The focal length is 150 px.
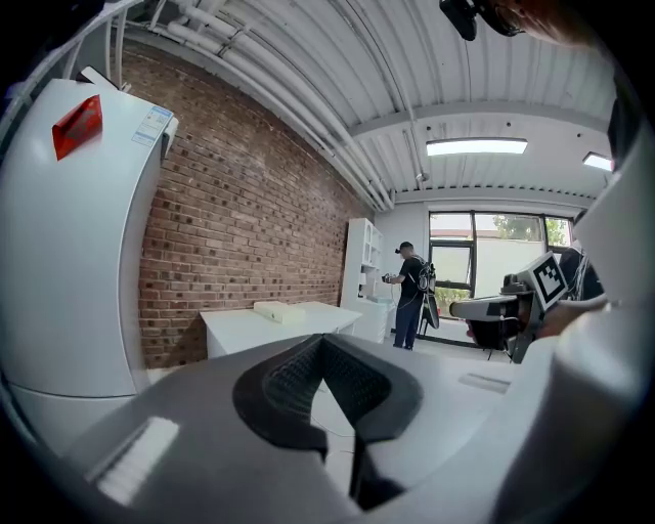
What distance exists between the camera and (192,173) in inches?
28.59

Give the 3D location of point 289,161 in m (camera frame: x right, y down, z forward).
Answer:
(-0.345, -0.969, 1.362)

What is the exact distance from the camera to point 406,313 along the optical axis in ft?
5.257

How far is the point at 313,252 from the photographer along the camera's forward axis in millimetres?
1752

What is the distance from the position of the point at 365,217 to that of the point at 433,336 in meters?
2.718

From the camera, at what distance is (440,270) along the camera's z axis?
9.184ft

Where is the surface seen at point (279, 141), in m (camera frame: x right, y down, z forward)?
(-0.424, -1.130, 1.248)

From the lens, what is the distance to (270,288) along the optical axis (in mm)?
1296

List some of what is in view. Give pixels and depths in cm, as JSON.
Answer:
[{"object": "desk", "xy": [268, 326], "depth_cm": 85.7}]

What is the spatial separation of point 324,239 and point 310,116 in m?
1.361

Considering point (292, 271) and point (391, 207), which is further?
point (391, 207)

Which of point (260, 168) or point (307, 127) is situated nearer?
point (260, 168)

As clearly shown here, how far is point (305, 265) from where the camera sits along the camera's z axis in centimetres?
164.8

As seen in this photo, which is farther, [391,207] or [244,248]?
[391,207]

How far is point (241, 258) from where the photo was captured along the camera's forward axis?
106.8cm

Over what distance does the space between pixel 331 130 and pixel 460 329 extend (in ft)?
12.520

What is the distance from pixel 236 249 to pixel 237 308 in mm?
449

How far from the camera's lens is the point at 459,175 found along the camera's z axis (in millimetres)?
2087
